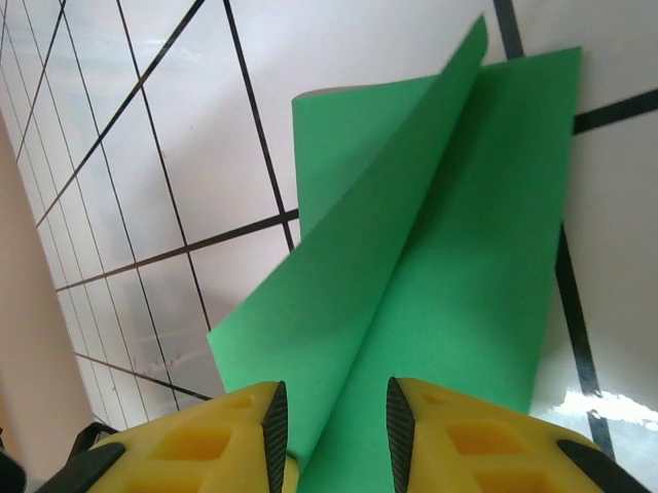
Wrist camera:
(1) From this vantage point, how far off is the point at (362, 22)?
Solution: About 11.8 centimetres.
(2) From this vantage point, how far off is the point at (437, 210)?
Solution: About 11.3 centimetres.
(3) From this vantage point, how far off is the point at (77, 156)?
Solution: About 36.4 centimetres.
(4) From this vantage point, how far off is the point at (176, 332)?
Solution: About 28.5 centimetres.
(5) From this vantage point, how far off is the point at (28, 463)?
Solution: About 60.1 centimetres.
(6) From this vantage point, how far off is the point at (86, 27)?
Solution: About 27.4 centimetres.
